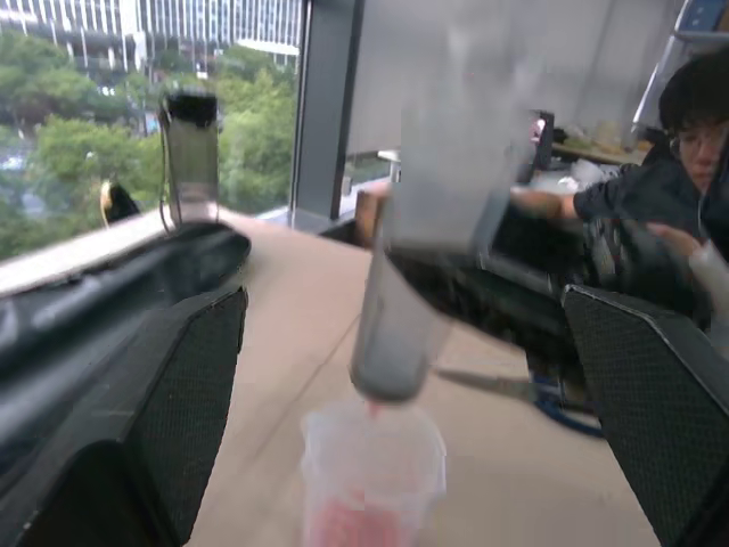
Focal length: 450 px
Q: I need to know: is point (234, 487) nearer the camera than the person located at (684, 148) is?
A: yes
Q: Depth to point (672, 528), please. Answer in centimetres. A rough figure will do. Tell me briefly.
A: Point (672, 528) sits 7 centimetres from the camera.
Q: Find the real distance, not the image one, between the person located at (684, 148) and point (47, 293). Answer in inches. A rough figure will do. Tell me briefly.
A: The real-world distance between the person located at (684, 148) and point (47, 293) is approximately 41 inches.
